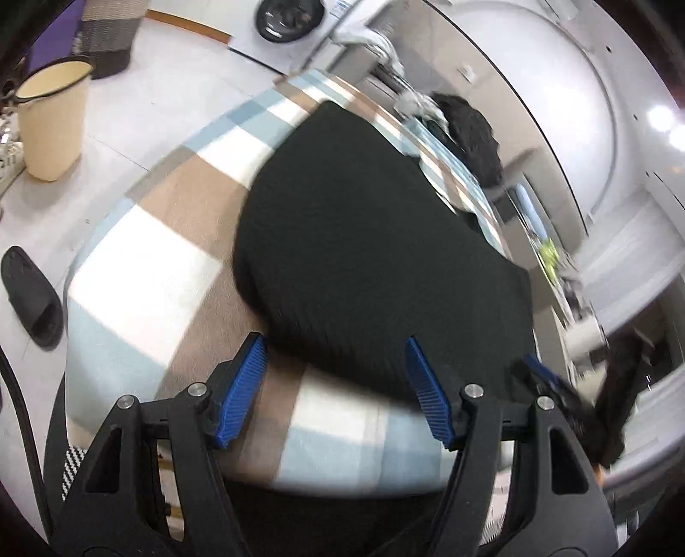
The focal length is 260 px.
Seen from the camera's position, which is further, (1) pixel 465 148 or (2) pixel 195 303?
(1) pixel 465 148

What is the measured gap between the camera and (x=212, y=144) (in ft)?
0.602

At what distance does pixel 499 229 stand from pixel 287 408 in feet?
2.739

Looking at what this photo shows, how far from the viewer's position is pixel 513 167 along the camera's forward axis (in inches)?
98.78

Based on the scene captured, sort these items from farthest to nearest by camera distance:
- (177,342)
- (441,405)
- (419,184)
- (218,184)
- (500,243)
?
1. (500,243)
2. (419,184)
3. (218,184)
4. (177,342)
5. (441,405)

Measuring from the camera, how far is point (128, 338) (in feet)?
0.296

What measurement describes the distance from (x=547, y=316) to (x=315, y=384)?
2.455 feet

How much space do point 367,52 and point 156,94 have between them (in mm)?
1241

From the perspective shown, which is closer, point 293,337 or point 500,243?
point 293,337

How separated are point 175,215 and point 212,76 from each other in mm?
1607

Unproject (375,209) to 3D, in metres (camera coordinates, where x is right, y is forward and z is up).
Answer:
(0.036, 0.235, 0.056)

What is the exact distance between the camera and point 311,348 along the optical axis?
134 millimetres

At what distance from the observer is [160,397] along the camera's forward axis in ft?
0.288

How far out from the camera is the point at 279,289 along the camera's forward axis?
0.140 meters

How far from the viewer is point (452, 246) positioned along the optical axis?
0.300 meters

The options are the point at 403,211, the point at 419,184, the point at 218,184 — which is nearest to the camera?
the point at 218,184

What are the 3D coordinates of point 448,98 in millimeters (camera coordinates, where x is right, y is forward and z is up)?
(922, 1670, 1409)

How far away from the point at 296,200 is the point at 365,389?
135 mm

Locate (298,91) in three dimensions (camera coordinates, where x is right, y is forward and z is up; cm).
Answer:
(-5.7, 33.5, 27.7)

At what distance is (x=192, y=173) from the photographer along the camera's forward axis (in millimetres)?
158

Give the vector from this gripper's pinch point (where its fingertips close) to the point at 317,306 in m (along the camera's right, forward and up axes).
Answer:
(-0.010, 0.015, 0.015)

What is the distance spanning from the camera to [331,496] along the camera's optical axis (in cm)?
10.2

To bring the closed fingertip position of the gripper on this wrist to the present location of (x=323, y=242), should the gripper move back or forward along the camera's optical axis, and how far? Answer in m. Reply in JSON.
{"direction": "forward", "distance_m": 0.046}

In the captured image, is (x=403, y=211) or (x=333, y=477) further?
(x=403, y=211)

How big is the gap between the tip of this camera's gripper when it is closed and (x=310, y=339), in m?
0.013

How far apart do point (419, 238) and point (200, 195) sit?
205mm

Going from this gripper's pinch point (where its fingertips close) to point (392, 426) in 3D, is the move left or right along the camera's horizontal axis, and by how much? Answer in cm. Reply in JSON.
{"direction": "right", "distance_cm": 3.7}
